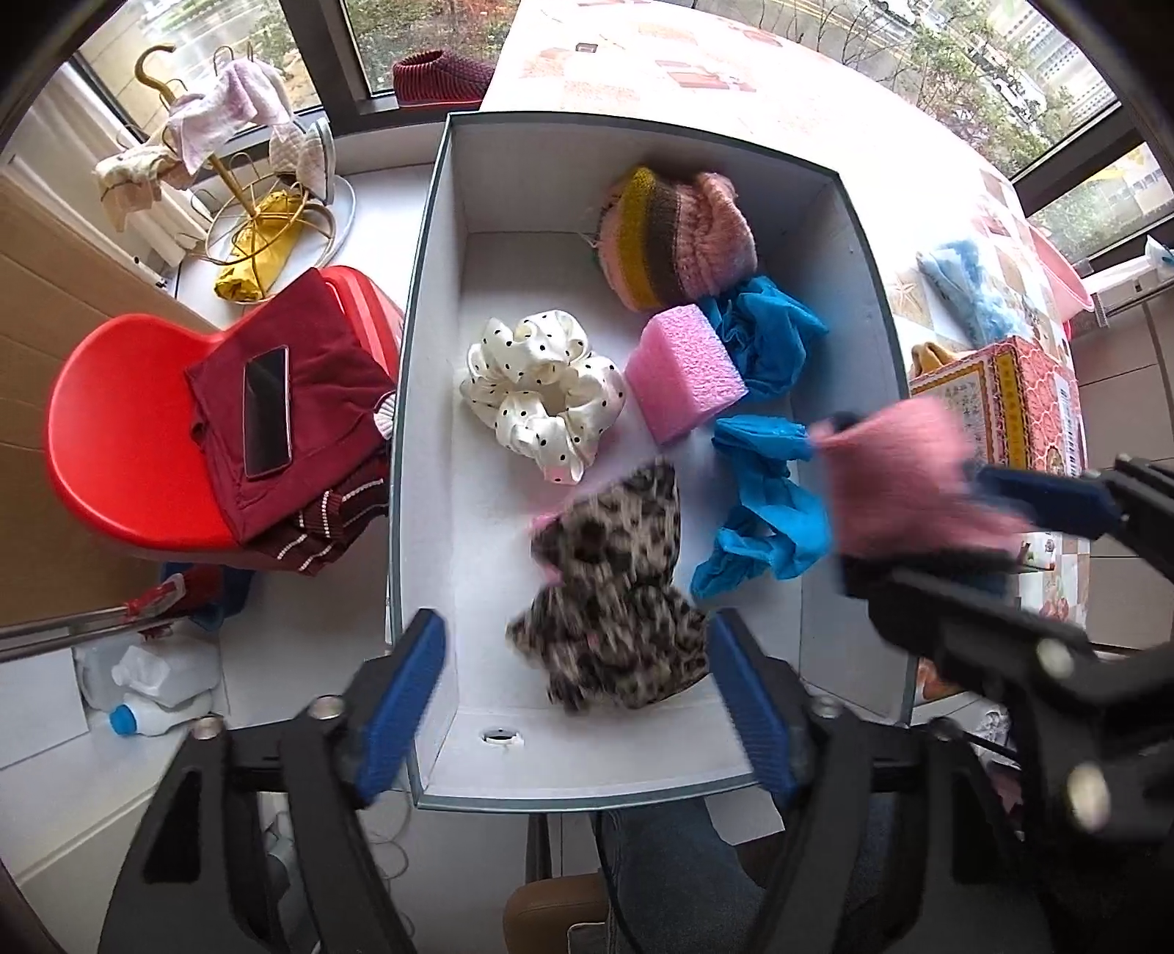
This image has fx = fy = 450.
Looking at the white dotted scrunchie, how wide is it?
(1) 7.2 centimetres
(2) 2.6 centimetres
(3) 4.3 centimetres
1
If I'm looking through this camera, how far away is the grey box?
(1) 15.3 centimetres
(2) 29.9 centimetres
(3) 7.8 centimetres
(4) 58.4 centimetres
1
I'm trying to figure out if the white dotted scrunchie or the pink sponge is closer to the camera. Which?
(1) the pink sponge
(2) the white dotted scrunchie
1
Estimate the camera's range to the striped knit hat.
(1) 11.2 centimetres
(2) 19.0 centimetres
2
